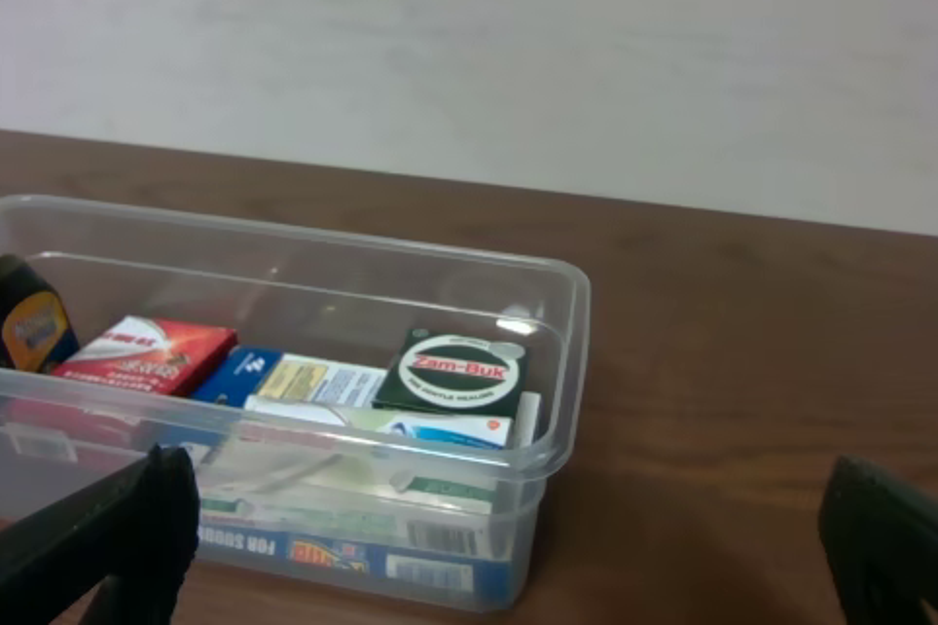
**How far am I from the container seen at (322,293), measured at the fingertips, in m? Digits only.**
0.268

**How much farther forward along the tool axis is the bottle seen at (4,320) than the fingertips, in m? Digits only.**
0.193

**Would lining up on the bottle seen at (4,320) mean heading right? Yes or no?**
no

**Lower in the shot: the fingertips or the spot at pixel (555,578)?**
the spot at pixel (555,578)

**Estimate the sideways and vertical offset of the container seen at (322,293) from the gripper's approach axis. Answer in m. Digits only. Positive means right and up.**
(-0.102, -0.081)

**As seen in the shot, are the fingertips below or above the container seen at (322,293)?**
below

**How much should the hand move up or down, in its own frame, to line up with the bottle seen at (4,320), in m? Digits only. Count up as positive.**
-0.076

